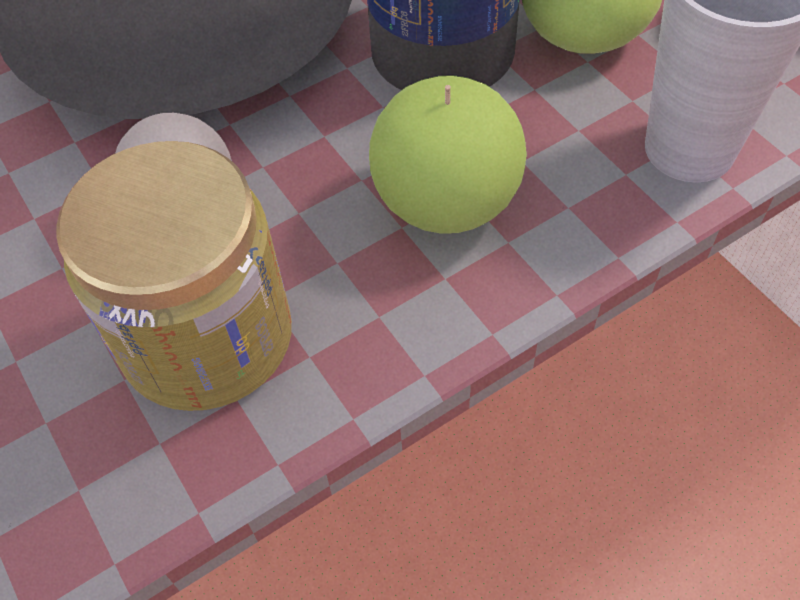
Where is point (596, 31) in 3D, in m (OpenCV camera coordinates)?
(0.109, -0.149, 0.503)

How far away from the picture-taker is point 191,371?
0.388 meters

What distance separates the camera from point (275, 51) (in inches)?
21.48

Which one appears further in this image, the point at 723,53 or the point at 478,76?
the point at 478,76

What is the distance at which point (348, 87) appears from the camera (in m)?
0.538

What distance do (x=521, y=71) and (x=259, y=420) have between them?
26.5 cm

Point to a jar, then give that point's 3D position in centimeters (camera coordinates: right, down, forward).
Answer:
(177, 273), at (-8.5, -1.0, 34.5)

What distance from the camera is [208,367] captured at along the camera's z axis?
389 millimetres

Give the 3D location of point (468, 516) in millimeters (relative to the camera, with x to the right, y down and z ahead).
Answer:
(81, 257, 1076)

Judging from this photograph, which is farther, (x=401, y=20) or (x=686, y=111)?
(x=401, y=20)

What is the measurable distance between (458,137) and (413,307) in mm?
88

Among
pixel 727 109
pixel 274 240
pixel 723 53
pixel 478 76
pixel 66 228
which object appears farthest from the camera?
pixel 478 76

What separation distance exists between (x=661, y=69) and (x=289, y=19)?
0.782 ft

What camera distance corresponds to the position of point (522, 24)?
0.562 metres

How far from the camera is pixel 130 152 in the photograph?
380 millimetres

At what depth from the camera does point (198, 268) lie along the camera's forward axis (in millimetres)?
346

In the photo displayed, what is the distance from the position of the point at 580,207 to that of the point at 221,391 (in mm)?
212

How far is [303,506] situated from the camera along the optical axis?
419mm
